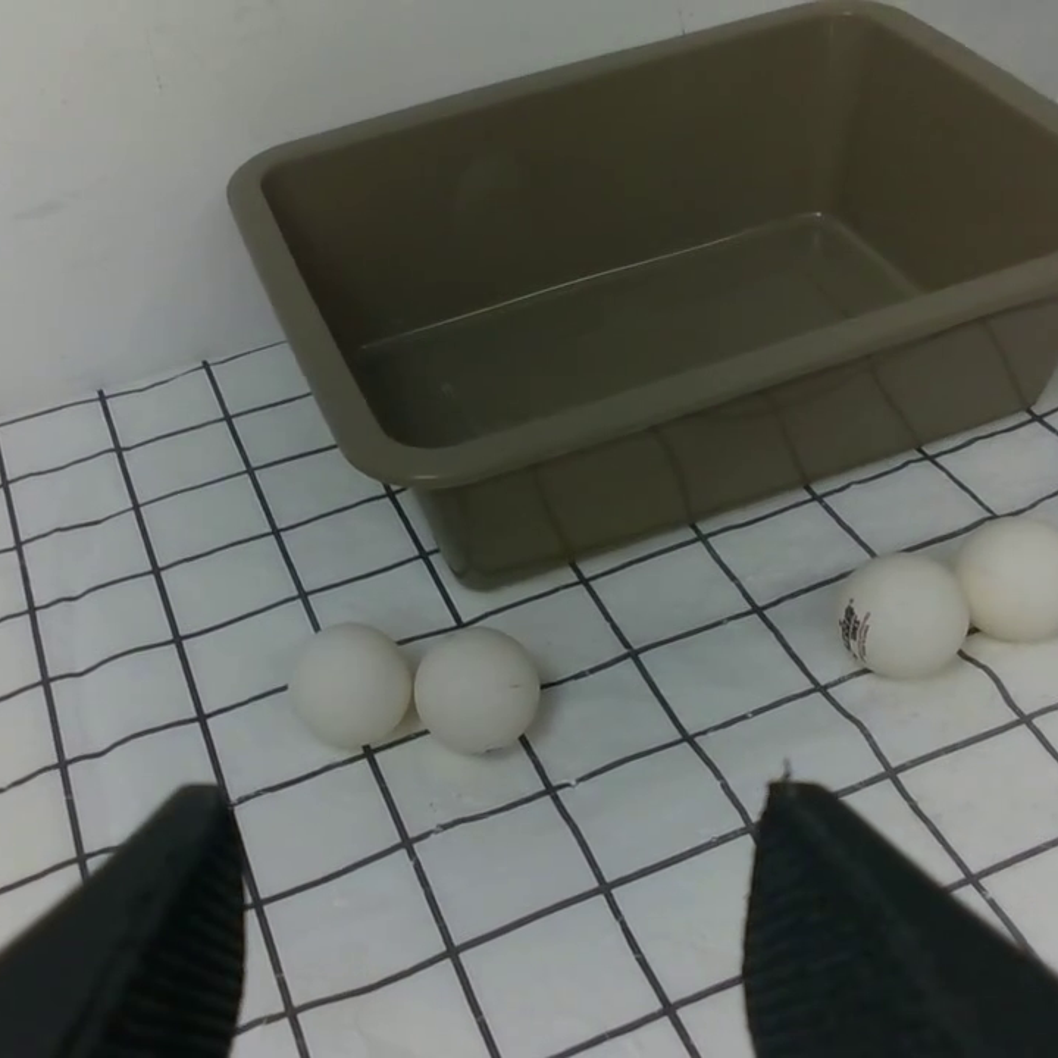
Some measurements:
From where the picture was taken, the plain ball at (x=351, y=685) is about 42.5 cm away.
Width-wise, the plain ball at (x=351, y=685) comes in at 3.8 cm.
